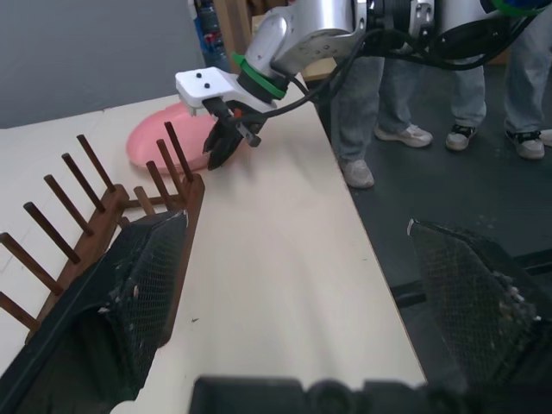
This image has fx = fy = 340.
1. does the point at [448, 298] sit further than 19 centimetres away from the lens
A) Yes
B) No
B
2. does the point at [324, 202] sit further than 18 centimetres away from the lens
A) No
B) Yes
B
3. does the point at [465, 260] sit further than 20 centimetres away from the lens
A) No
B) Yes
A
4. does the point at [406, 146] sit further than 400 centimetres away from the lens
A) Yes
B) No
B
5. does the point at [301, 243] sit further than 40 centimetres away from the lens
A) Yes
B) No
B
6. does the point at [291, 191] sit further than 20 centimetres away from the lens
A) Yes
B) No
A
7. Camera distance of the point at [116, 299]?
A) 8.6 centimetres
B) 6.1 centimetres
C) 4.3 centimetres
B
